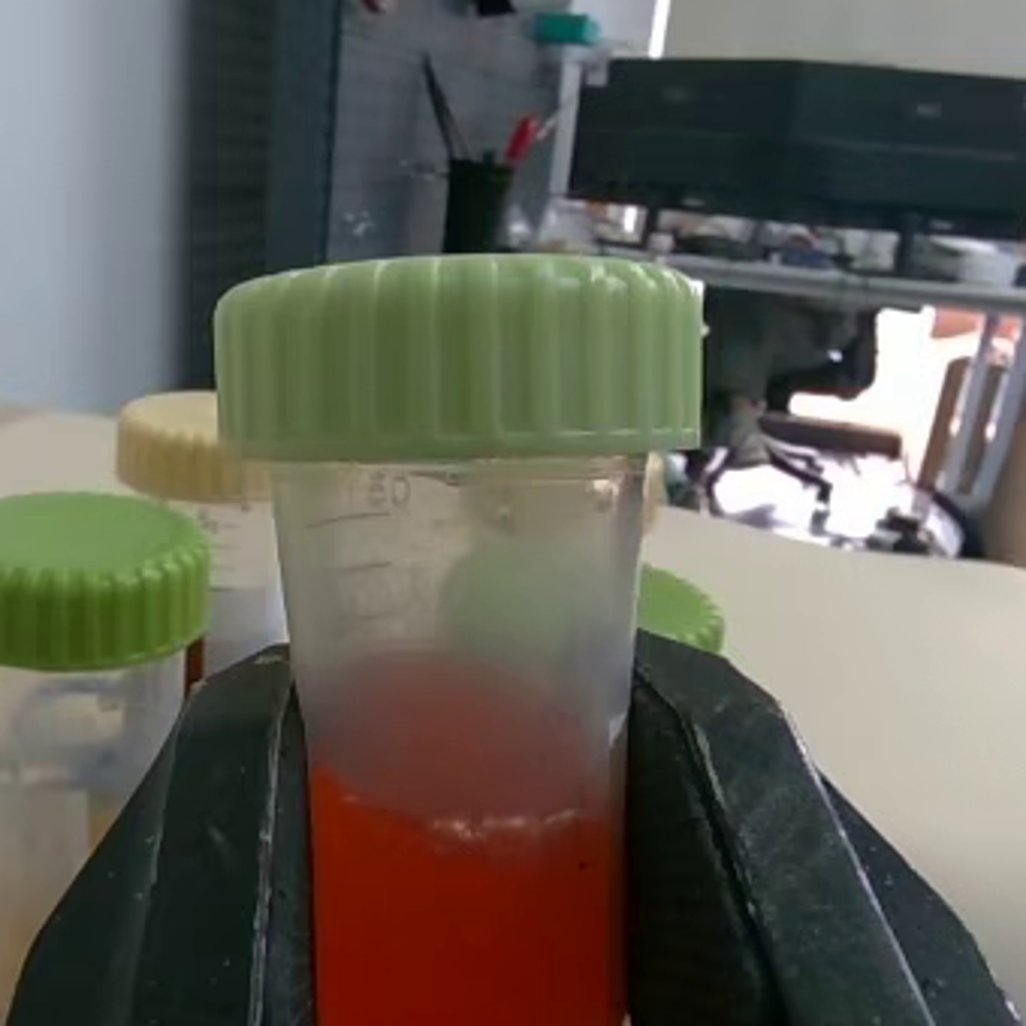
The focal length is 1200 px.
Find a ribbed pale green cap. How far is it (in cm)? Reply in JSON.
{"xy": [430, 357], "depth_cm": 7.0}
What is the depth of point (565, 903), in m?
0.079
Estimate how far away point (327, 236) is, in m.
1.076
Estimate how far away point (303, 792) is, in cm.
8.1
